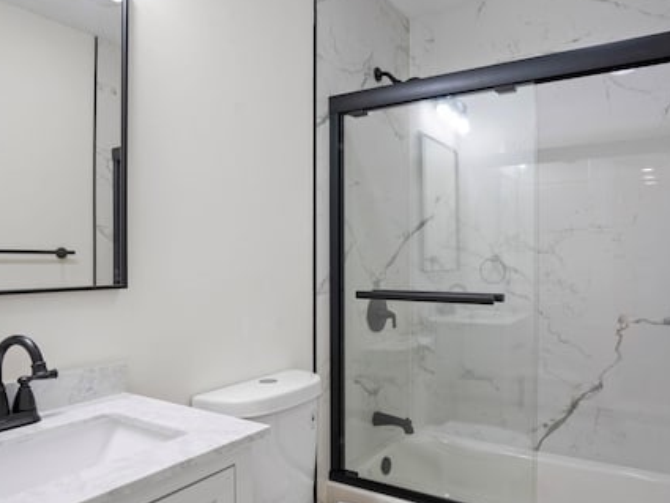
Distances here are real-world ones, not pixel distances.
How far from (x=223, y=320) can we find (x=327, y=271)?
587 mm

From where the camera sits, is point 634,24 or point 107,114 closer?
point 107,114

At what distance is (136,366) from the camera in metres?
1.38

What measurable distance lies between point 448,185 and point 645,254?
0.92 metres

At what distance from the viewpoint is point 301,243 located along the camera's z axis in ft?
6.50

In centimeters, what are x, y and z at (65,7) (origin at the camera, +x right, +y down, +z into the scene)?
(-65, -59, 125)

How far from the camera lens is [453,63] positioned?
2663 mm

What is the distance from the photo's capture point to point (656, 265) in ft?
6.81

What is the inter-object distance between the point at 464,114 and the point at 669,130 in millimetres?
919

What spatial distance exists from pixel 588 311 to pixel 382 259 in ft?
3.24

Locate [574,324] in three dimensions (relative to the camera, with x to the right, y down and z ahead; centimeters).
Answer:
(110, 33, 224)

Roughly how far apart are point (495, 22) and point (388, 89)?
96cm

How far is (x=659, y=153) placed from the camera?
81.5 inches

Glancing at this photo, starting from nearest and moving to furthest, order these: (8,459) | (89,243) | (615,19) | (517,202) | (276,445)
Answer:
(8,459) → (89,243) → (276,445) → (517,202) → (615,19)

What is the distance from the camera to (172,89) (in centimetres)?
149

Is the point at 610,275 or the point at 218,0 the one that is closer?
the point at 218,0

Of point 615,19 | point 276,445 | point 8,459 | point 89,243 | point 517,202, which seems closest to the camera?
point 8,459

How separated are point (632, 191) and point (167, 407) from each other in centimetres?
203

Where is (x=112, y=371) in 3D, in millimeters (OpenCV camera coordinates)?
(-555, 302, 1281)

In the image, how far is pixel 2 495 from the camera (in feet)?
3.09

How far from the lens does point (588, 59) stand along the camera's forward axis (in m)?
1.56

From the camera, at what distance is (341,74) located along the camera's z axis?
7.34 feet

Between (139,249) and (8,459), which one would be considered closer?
(8,459)
